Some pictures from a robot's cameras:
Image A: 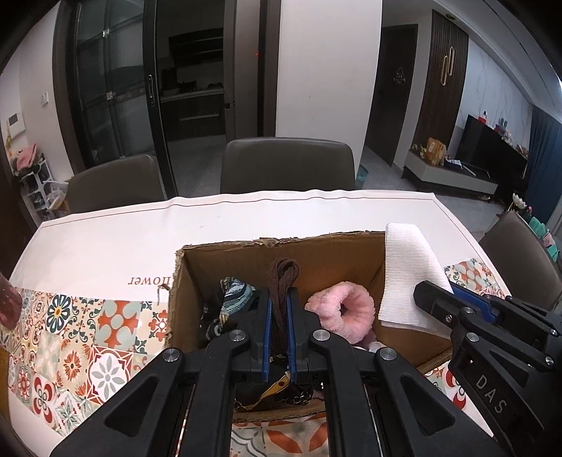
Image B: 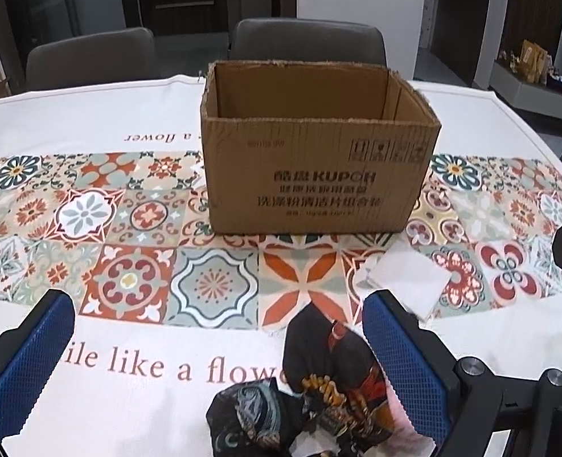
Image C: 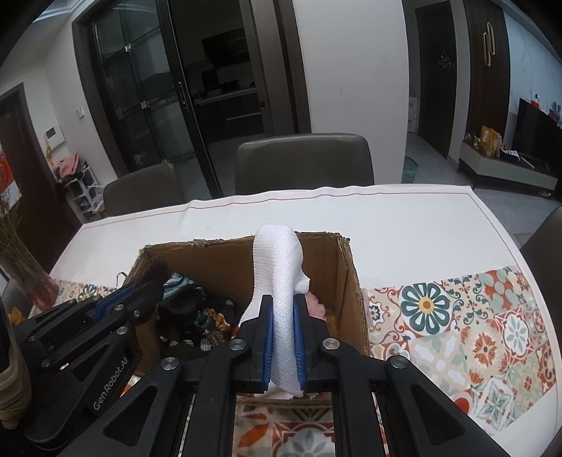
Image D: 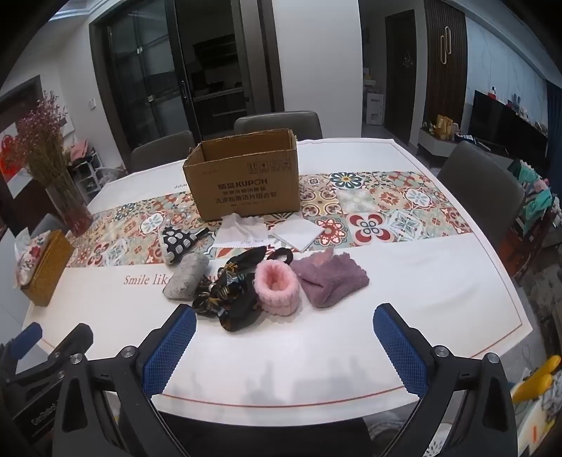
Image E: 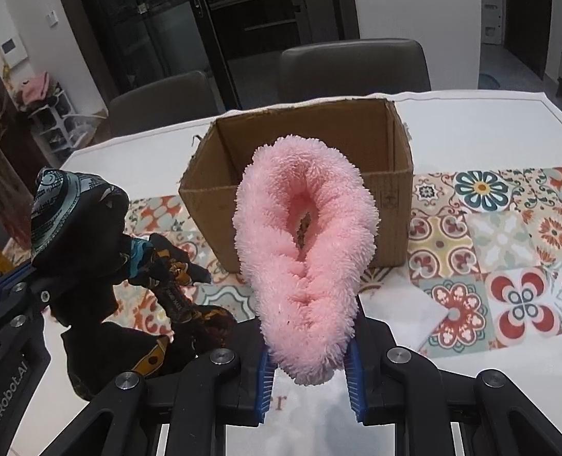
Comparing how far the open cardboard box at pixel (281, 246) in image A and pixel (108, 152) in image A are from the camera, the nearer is the open cardboard box at pixel (281, 246) in image A.
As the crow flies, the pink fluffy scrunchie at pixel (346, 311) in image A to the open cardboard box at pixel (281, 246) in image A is 5 in.
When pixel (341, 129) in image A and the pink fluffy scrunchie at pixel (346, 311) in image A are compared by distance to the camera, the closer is the pink fluffy scrunchie at pixel (346, 311) in image A.
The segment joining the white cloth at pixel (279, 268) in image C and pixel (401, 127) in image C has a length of 55 in.
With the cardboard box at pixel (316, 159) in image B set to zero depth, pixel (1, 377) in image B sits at -11 in.
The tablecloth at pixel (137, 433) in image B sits 10 in from the camera.
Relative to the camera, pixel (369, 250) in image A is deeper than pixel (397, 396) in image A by 7 in.
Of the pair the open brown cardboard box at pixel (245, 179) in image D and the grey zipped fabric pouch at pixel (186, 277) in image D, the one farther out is the open brown cardboard box.
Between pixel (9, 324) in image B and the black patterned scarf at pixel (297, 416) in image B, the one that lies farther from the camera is pixel (9, 324) in image B.
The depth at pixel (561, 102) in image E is 64 in.
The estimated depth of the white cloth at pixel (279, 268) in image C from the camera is 5 in.
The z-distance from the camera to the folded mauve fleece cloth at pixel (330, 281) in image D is 13 in.
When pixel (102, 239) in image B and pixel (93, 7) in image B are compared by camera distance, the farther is pixel (93, 7) in image B.
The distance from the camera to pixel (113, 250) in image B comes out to 15 in.
